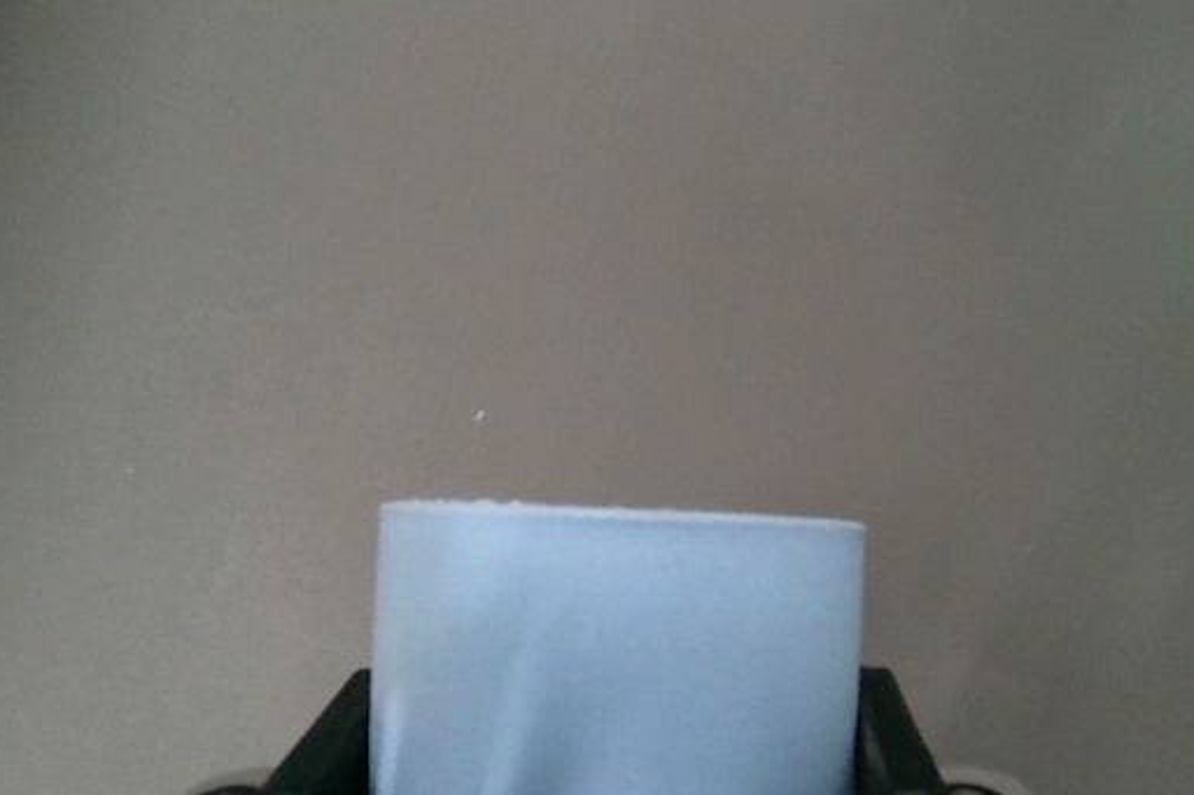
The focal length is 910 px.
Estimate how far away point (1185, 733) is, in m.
0.604
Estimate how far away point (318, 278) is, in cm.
50.0
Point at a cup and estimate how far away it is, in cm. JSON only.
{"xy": [614, 688], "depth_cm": 11.4}
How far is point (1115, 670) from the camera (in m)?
0.589
